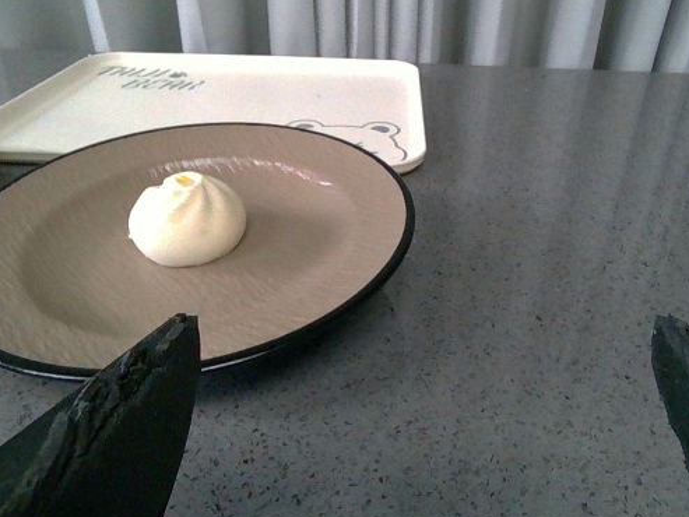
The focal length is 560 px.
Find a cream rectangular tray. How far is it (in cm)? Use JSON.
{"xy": [364, 102], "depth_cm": 56.7}
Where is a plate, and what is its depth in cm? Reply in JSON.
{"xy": [44, 284], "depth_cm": 26.0}
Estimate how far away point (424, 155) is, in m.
0.441
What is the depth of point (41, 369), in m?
0.192
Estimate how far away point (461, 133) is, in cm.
51.2
